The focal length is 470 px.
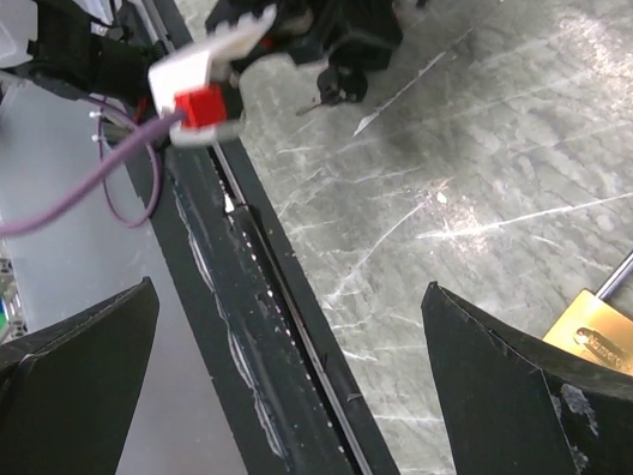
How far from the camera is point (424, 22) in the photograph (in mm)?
337

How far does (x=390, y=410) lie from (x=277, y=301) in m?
0.134

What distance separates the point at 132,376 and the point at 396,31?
0.963 ft

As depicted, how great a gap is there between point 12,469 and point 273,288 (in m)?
0.347

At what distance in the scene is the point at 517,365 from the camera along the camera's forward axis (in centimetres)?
8.6

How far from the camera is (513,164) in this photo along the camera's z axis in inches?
11.81

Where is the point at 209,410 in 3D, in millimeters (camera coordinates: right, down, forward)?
(-107, 173, 467)

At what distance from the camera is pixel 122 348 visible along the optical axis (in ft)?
0.399

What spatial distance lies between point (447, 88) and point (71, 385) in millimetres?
302

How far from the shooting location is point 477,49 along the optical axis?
1.032ft

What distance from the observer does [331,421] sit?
381 mm

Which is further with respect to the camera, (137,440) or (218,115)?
(137,440)

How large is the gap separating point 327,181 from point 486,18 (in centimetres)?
16.1

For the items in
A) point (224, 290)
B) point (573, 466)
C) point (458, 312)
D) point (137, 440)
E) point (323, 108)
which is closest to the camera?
point (573, 466)

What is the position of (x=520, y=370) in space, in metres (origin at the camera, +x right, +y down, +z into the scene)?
(0.036, 0.023, 0.084)

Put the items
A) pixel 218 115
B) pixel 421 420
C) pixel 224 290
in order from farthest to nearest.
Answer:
pixel 224 290 → pixel 421 420 → pixel 218 115

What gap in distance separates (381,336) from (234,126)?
7.61 inches

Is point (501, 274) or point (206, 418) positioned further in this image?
point (206, 418)

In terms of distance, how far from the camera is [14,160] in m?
0.776

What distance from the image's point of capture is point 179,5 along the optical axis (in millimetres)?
515

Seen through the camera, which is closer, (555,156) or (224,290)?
(555,156)

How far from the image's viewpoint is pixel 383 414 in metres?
0.353

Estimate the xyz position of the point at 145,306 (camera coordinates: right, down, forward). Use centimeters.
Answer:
(-5.1, 2.0, 13.8)
